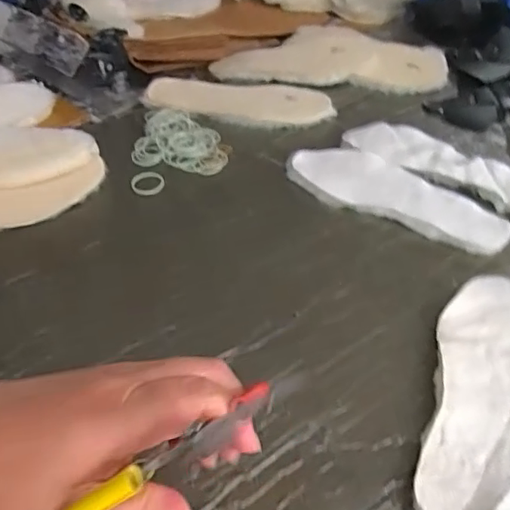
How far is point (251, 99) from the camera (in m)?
0.856
